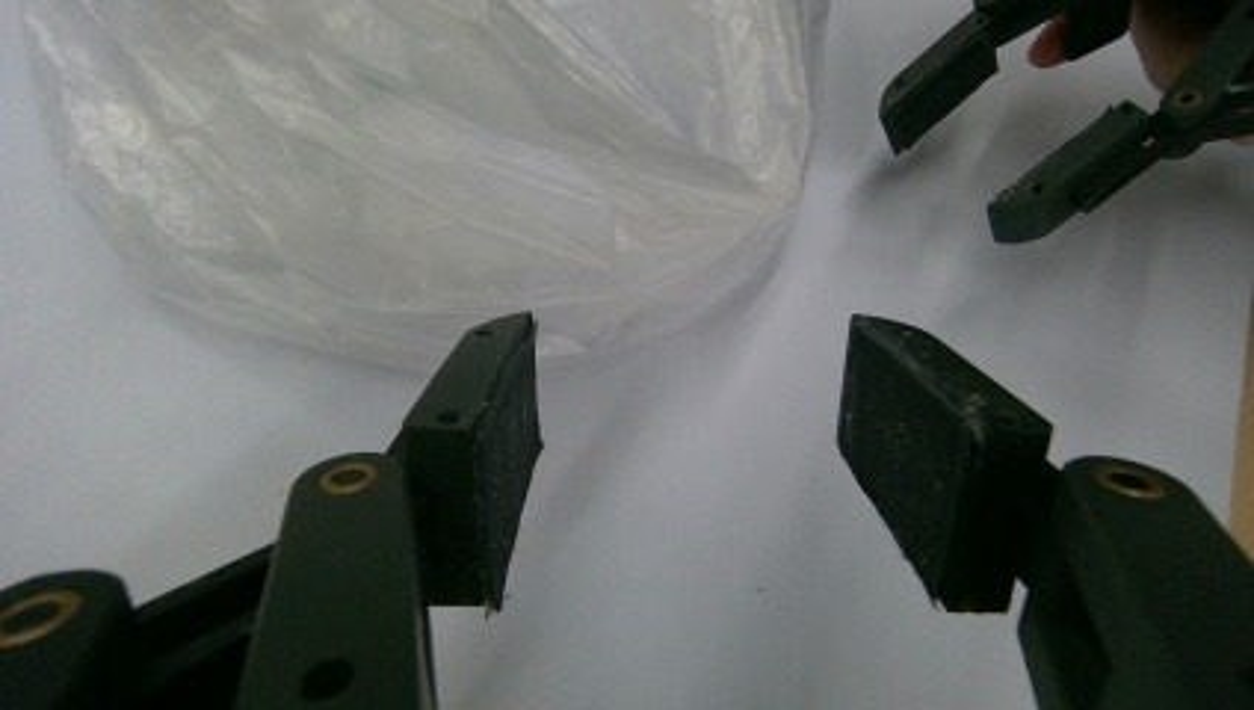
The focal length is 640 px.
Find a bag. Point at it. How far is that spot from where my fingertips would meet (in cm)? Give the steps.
Where the fingertips would meet: at (684, 366), depth ≈ 11.2 cm
Bag: at (445, 164), depth ≈ 18.9 cm
Ahead = object depth - fingertip depth = 18.9 - 11.2 = 7.7 cm
Right of the fingertips ≈ -6.3 cm
Down from the fingertips ≈ -5.8 cm
Distance = √(ahead² + right² + down²) = √(7.7² + (-6.3)² + (-5.8)²) = 11.5 cm
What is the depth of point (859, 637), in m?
0.153
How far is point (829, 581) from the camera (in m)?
0.157
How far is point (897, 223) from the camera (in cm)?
21.9
